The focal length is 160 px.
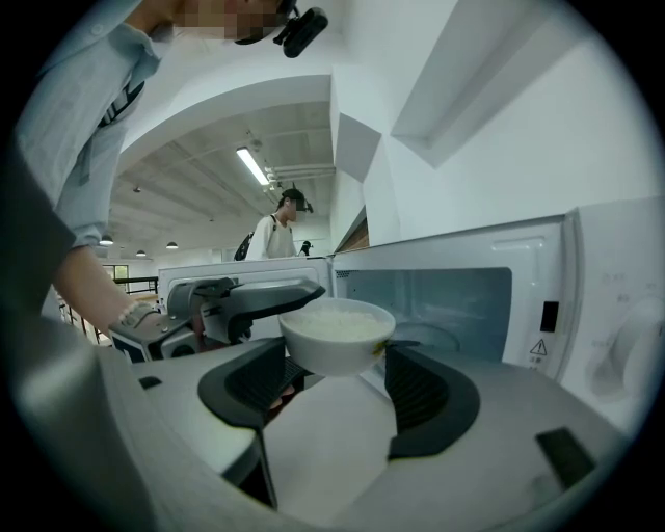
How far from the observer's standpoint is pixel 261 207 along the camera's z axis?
4.563m

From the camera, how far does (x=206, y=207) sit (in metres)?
3.754

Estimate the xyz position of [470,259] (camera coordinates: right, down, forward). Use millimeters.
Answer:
(113, -4, 104)

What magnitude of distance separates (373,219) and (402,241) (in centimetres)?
61.7

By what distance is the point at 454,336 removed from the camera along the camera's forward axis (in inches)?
10.82

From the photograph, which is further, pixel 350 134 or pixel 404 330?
pixel 350 134

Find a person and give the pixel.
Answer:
[276, 234]

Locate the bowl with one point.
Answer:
[339,335]

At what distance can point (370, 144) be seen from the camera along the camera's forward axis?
1.840 feet

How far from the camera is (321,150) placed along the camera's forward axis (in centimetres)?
248.5

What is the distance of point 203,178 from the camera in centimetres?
266.8

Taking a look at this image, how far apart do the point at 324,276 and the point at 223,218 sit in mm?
5583

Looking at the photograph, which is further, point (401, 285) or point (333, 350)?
point (401, 285)

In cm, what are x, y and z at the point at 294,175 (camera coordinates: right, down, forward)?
(-74.9, -174.4, 279.2)

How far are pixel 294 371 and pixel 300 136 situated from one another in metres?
3.110

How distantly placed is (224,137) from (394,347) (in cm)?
334.8

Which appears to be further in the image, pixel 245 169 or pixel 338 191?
pixel 245 169

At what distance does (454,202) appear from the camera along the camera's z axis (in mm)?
415

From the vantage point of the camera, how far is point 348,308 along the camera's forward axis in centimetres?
14.7
